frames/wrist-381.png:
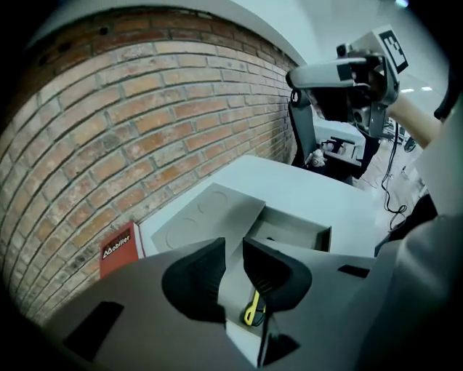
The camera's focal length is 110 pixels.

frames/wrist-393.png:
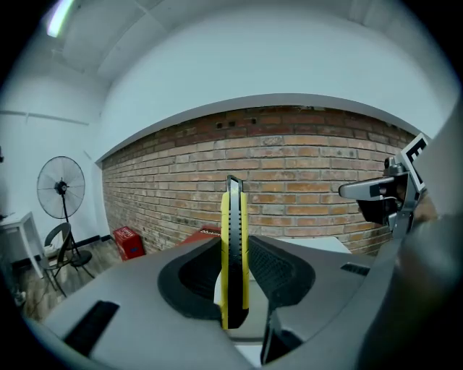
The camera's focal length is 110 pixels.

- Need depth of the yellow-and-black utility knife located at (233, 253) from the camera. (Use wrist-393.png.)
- 96 mm
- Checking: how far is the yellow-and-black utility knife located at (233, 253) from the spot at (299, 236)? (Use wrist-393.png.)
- 556 mm
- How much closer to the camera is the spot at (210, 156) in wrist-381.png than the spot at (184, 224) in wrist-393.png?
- 218 mm
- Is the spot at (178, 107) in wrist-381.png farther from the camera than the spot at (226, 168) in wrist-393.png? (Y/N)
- N
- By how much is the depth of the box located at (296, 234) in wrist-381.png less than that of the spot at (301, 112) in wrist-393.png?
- 229 mm
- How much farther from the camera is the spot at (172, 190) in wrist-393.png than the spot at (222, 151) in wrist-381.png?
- 195 mm
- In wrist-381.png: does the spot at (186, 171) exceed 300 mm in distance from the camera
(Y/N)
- Y
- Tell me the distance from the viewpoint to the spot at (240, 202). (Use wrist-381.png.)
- 267 mm
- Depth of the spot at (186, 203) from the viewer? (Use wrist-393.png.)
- 643 mm
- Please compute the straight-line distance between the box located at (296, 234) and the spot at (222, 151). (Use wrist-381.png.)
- 417 mm
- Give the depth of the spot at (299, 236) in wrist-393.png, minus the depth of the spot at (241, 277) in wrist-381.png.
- 308 mm
